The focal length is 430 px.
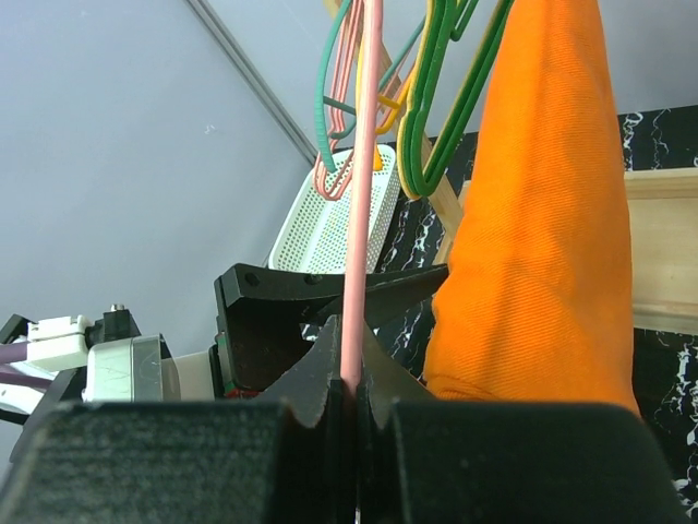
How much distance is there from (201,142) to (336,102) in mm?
679

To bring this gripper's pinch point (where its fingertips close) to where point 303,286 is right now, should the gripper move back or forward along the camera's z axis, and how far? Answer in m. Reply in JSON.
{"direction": "forward", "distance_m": 0.070}

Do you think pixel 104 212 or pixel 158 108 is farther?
pixel 158 108

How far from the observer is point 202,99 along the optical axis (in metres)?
0.970

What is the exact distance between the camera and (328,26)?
0.866 metres

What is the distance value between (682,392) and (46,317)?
0.991 m

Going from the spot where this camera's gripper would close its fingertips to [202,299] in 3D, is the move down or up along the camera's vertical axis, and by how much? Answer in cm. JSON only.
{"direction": "down", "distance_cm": 5.9}

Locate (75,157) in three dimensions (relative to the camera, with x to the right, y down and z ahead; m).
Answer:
(-0.516, -0.202, 0.785)

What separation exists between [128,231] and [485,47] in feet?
2.476

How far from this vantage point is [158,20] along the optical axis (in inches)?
34.58

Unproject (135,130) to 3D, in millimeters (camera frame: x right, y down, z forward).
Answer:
(-443, -277, 863)

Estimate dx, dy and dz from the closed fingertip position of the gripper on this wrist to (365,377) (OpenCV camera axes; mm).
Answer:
(4, 4, -60)

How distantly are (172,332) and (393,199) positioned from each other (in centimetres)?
57.5

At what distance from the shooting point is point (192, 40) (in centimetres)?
93.9

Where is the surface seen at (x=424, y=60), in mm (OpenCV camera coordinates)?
(62, -178, 367)

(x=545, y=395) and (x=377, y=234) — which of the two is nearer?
(x=545, y=395)

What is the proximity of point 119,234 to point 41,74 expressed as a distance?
0.994 ft

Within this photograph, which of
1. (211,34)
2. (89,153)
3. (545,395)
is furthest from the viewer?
(211,34)

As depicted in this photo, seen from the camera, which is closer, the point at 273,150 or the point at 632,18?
the point at 632,18

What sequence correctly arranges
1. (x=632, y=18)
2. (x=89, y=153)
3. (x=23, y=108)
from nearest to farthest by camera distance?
(x=632, y=18) < (x=23, y=108) < (x=89, y=153)

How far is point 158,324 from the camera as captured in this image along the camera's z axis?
3.079ft

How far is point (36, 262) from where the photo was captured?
29.63 inches

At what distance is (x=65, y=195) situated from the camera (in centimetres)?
78.0

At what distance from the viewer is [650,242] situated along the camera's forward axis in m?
0.611

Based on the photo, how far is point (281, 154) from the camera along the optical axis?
45.92 inches

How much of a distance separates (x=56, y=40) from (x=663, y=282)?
104.9cm

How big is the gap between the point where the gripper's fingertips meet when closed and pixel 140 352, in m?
0.074
